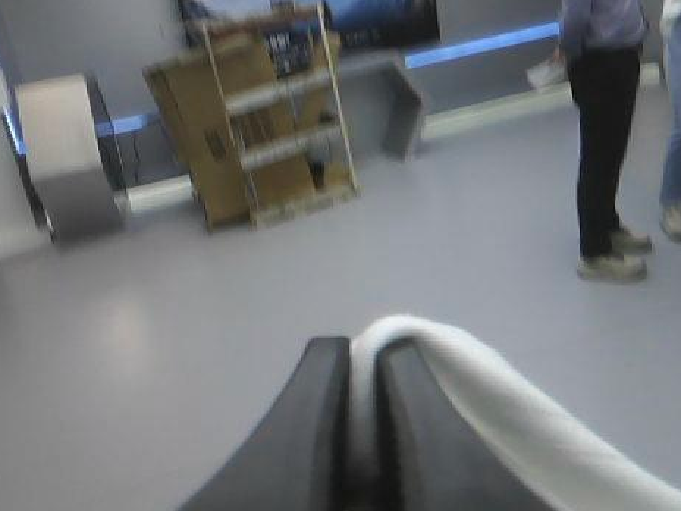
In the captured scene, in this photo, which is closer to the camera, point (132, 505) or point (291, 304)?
point (132, 505)

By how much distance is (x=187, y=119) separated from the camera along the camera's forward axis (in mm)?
4175

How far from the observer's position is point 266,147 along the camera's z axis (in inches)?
167.56

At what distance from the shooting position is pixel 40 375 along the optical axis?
9.722 feet

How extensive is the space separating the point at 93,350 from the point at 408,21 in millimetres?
3302

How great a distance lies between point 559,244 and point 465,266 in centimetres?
43.9

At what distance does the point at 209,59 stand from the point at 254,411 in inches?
95.20

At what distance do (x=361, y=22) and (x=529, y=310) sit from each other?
308.9cm

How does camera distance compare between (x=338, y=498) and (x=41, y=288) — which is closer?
(x=338, y=498)

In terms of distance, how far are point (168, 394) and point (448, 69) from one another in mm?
3591

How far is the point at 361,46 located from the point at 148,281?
2.426 meters

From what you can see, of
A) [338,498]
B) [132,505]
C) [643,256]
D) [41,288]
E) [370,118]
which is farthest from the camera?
[370,118]

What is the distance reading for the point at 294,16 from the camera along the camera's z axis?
443.6 centimetres

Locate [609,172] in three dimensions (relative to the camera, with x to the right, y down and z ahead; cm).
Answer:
(98.1, -30.3, 261.2)

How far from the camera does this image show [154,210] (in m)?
5.013

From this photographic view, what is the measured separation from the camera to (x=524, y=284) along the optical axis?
2.901m

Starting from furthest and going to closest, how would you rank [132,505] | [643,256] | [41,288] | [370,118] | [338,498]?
[370,118]
[41,288]
[643,256]
[132,505]
[338,498]

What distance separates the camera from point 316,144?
4.524 metres

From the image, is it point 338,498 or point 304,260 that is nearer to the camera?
point 338,498

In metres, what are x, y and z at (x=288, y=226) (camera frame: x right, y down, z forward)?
(-0.297, -0.164, 4.137)

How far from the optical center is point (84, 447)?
95.24 inches

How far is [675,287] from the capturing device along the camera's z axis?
2.643m

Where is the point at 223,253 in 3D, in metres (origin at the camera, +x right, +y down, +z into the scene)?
(-0.624, -0.014, 3.914)
